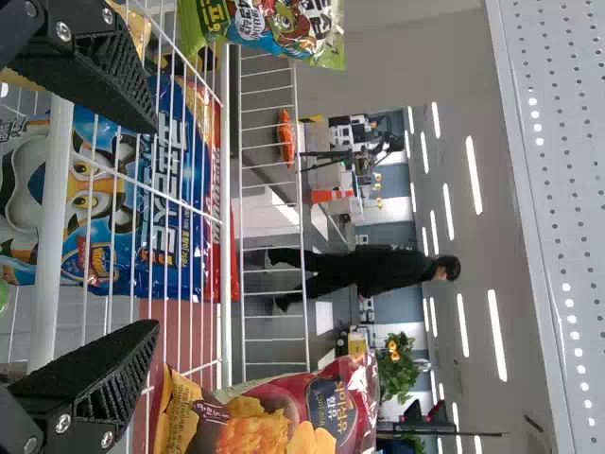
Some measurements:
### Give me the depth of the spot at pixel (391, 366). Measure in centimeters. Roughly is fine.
660 centimeters.

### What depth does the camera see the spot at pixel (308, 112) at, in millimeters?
2354 millimeters.

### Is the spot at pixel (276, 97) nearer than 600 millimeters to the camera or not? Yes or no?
No.

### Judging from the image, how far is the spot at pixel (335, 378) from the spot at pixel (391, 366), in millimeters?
6819 millimeters.

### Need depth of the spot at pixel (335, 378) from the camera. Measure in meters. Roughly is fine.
0.38 meters.

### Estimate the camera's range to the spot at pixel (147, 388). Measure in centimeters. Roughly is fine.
30 centimeters.

